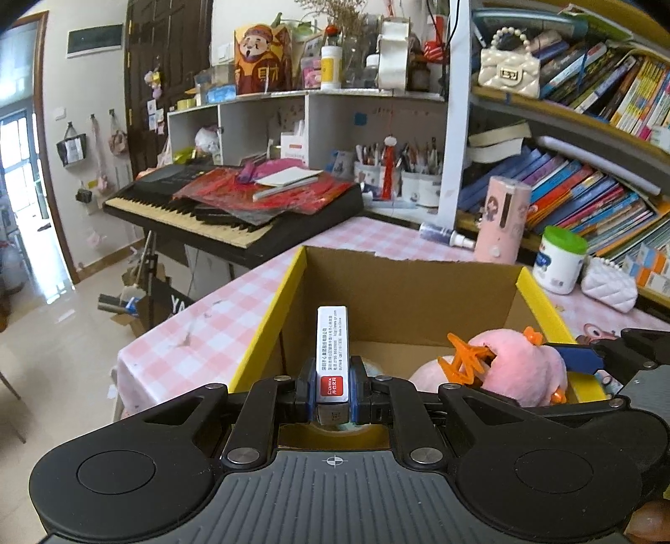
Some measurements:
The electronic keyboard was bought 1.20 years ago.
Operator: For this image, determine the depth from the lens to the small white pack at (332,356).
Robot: About 13.7 cm.
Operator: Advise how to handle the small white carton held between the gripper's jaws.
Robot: Grip gently to avoid crushing it
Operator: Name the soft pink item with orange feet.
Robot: A plush toy
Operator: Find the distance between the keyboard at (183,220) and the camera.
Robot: About 68.2 cm.
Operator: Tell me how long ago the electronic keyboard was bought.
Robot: The electronic keyboard was bought 1.20 years ago.
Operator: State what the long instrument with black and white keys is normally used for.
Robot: Playing music
